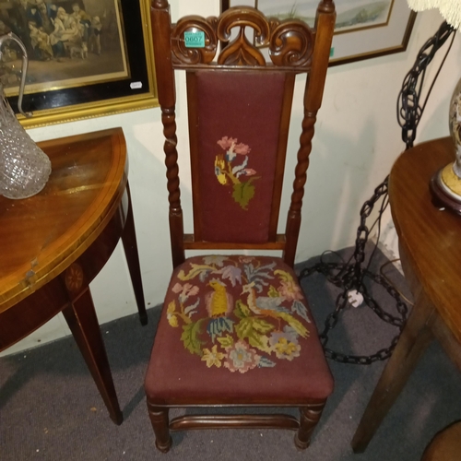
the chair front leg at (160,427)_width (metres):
0.05
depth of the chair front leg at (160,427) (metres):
2.02
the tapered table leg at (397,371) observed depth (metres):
1.81
